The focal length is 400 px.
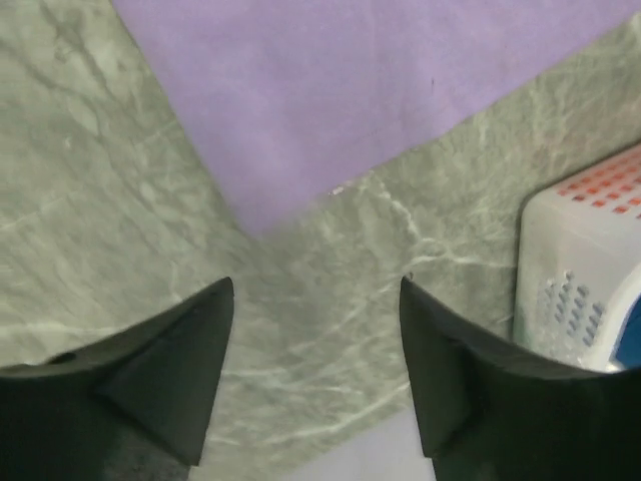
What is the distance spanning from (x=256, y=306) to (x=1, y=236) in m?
0.13

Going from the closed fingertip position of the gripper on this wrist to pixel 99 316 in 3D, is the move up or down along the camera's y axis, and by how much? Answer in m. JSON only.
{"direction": "down", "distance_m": 0.022}

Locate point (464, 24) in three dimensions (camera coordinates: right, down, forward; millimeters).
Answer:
(67, -106, 194)

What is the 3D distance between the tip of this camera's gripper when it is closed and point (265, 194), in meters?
0.07

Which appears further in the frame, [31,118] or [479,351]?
[31,118]

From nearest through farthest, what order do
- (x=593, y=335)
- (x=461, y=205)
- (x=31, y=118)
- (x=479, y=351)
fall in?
(x=479, y=351) → (x=31, y=118) → (x=593, y=335) → (x=461, y=205)

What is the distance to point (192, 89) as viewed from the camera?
165mm

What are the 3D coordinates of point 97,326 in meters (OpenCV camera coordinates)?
(-0.123, 0.047, 0.209)

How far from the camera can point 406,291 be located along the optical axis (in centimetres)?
13.7

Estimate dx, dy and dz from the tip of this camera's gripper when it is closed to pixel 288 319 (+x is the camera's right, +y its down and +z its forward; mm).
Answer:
(-21, 34, 108)

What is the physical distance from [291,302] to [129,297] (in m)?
0.09

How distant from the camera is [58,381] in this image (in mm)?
55

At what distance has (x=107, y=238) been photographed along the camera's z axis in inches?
7.32

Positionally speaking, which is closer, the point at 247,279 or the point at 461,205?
the point at 247,279

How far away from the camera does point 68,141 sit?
159mm

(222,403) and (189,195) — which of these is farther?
(222,403)

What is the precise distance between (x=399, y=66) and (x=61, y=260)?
186 mm

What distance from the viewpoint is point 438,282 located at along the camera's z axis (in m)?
0.29

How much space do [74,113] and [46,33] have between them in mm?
28

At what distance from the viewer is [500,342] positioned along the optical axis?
0.292 ft

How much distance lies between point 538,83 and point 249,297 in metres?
0.21

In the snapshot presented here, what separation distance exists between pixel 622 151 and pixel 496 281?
13.3 cm

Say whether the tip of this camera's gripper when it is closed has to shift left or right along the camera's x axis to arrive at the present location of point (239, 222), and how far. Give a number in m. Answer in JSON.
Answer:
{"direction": "left", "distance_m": 0.041}

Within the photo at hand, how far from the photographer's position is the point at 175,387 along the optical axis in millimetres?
95

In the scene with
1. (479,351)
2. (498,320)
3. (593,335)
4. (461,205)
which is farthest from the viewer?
(498,320)

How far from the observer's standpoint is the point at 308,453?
0.36 m

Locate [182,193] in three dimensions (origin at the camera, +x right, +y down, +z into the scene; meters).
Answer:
(-0.070, -0.021, 0.188)
